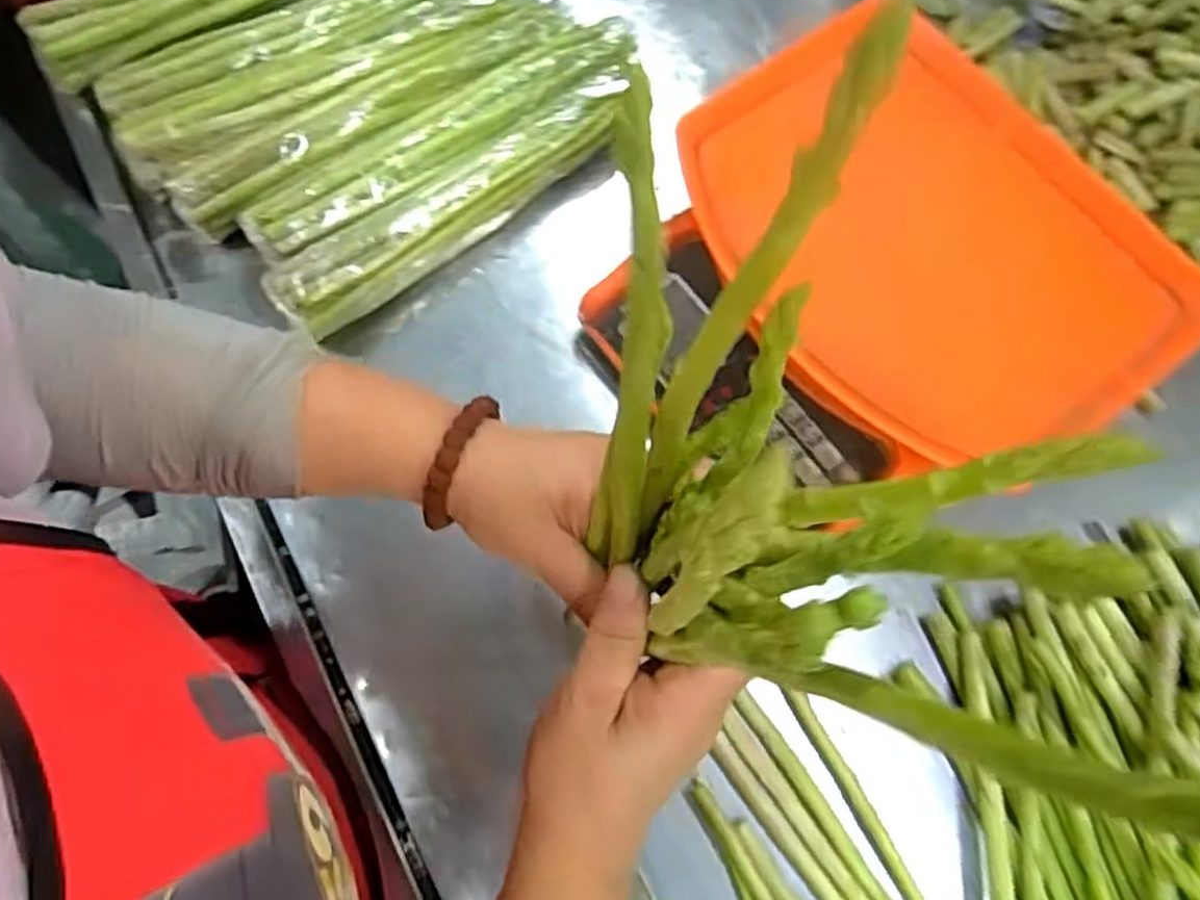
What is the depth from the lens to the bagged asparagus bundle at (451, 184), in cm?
60.5
